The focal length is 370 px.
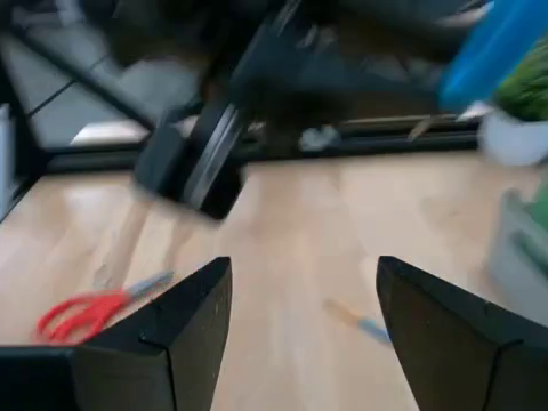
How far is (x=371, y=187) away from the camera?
48.3 centimetres

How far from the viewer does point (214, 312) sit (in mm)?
83

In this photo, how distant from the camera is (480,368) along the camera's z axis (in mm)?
63

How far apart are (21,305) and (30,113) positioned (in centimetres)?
28.6

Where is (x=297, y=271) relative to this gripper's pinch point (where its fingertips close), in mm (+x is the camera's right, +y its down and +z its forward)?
(14, 46, 255)

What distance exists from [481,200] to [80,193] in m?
0.517

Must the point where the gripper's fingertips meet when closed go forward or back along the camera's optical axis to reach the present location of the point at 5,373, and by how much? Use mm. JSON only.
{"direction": "back", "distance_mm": 74}

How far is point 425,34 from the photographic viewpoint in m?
0.133

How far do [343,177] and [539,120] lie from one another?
0.247 meters

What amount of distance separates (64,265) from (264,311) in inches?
8.71

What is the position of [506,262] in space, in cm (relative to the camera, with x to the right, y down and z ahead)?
(20.1, 4.9, 32.1)

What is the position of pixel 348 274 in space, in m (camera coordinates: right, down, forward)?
(0.072, 0.067, 0.359)

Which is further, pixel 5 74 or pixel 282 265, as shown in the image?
pixel 5 74

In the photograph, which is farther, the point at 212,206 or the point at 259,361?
the point at 259,361

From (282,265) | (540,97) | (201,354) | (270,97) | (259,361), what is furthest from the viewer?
(540,97)

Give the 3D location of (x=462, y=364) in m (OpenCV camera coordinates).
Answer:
(0.034, 0.029, 0.067)

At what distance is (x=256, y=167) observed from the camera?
21.11 inches

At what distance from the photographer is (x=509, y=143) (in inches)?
19.20

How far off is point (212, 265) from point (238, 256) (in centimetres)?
28.9

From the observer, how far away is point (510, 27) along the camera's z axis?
0.098 metres

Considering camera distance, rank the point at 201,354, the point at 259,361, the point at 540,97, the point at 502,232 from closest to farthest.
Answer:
the point at 201,354 < the point at 259,361 < the point at 502,232 < the point at 540,97

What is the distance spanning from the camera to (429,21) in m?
0.130

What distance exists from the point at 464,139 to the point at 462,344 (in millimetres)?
555

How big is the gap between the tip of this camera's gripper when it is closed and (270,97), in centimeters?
6.6

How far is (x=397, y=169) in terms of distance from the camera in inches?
20.28

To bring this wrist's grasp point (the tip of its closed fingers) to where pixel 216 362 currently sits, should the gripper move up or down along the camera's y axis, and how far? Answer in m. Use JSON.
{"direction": "down", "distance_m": 0.018}
